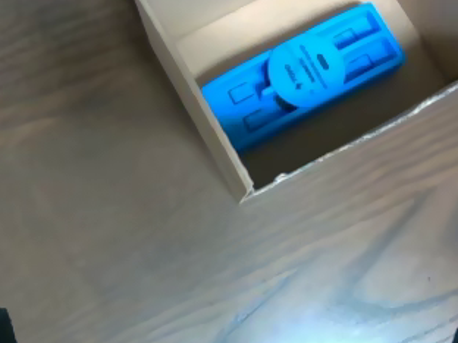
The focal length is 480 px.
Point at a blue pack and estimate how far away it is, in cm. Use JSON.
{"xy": [345, 53], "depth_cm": 33.9}
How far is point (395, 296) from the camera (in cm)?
33.9
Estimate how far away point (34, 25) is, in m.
0.360
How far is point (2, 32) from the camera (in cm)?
35.8
